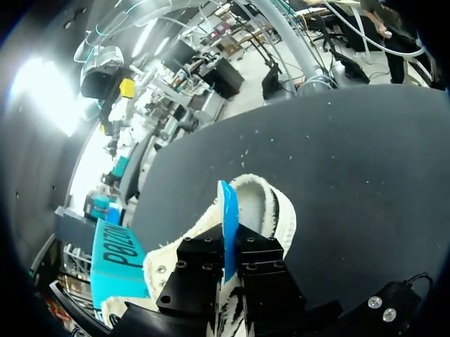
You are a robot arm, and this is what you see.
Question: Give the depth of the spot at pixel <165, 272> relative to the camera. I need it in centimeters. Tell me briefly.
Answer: The spot at pixel <165, 272> sits 10.5 centimeters from the camera.

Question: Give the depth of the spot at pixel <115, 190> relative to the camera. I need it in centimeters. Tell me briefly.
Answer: The spot at pixel <115, 190> sits 402.8 centimeters from the camera.

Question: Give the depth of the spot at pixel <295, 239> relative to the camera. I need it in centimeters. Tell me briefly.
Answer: The spot at pixel <295, 239> sits 12.7 centimeters from the camera.

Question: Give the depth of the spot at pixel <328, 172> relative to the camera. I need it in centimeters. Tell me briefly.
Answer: The spot at pixel <328, 172> sits 13.1 centimeters from the camera.

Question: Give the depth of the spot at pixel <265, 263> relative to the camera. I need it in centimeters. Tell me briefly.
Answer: The spot at pixel <265, 263> sits 7.0 centimeters from the camera.

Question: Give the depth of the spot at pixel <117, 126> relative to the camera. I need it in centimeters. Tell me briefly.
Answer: The spot at pixel <117, 126> sits 101.4 centimeters from the camera.

